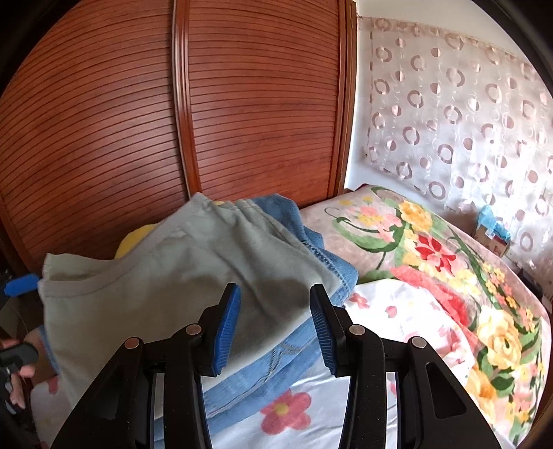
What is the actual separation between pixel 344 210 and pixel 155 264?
2.767ft

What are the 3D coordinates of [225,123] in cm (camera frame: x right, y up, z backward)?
(-17.7, 39.6, -68.2)

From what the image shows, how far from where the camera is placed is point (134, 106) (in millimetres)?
477

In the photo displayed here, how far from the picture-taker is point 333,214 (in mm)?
883

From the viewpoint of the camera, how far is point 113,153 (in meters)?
0.513

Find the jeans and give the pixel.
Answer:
(262, 359)

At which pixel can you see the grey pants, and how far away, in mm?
[179,276], 165 mm

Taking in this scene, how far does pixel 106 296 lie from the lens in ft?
0.498

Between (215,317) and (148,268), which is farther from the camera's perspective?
(148,268)

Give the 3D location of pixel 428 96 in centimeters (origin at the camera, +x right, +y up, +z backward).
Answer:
(111.2, 102.9, -105.4)

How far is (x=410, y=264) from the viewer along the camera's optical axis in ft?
2.213

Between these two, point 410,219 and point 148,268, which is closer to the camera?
point 148,268

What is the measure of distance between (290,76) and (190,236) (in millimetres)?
846

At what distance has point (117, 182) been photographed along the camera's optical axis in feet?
1.864

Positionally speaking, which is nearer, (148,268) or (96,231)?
(148,268)

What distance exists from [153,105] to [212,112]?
0.203m

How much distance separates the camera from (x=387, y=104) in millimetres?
1360

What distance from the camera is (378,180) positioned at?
1.762 metres

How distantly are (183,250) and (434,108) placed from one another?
70.61 inches
